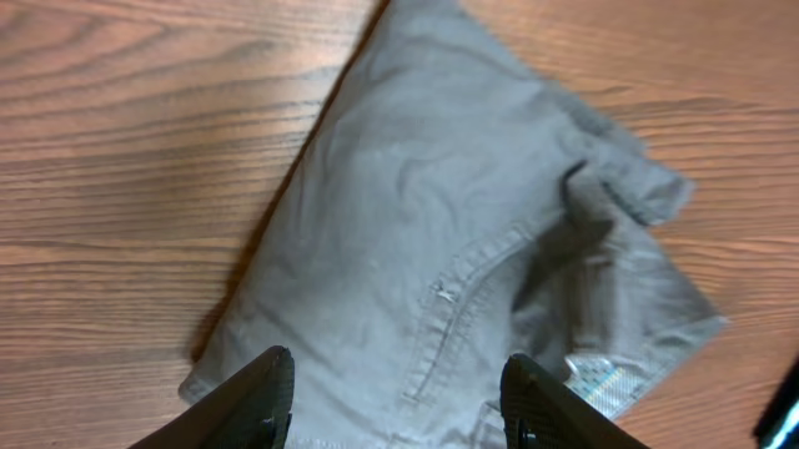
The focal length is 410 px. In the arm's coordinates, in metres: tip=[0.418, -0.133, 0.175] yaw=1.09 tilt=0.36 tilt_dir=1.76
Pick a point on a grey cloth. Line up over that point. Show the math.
Grey cloth: at (458, 251)
Spot straight below the gripper: (326, 226)
Error right in the picture ≈ 0.082 m
Error up in the picture ≈ -0.021 m
Picture right, in the arm's axes = (cos(yaw), sin(yaw)) = (cos(1.09), sin(1.09)) = (0.462, 0.887)
Picture up, in the arm's axes = (-sin(yaw), cos(yaw)) = (-0.887, 0.462)
Move = error right × picture right + error up × picture up = 0.082 × (0.462, 0.887) + (-0.021) × (-0.887, 0.462) = (0.057, 0.063) m
New position = tip + move = (0.418, -0.133) + (0.057, 0.063) = (0.475, -0.070) m
Distance to move = √(0.057² + 0.063²) = 0.085 m
Lined up to begin with (within 0.02 m)? 0.085 ≥ 0.02, so no
